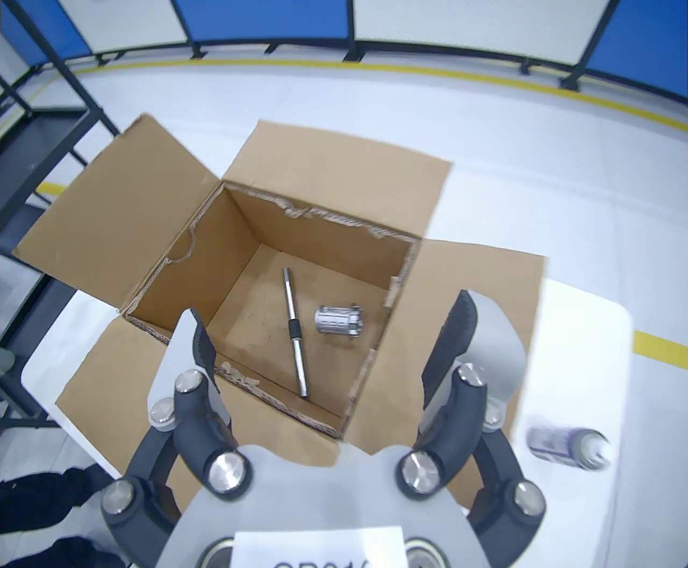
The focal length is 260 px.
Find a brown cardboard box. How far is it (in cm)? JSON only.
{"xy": [344, 171], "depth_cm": 35.8}
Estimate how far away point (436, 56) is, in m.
1.714
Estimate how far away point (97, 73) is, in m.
2.169
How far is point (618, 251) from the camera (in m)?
1.053
